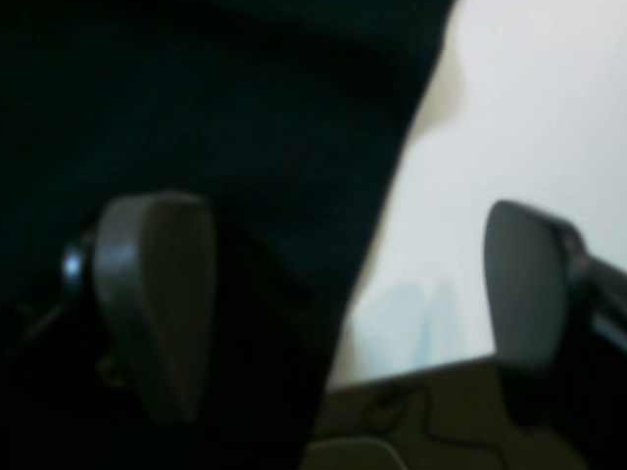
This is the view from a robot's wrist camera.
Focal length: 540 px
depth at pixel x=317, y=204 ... 0.122 m
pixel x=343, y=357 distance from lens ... 0.119 m
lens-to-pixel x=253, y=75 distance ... 0.124 m
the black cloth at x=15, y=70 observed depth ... 0.119 m
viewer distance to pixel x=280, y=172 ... 0.122 m
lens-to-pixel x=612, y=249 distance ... 0.131 m
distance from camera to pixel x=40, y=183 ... 0.117 m
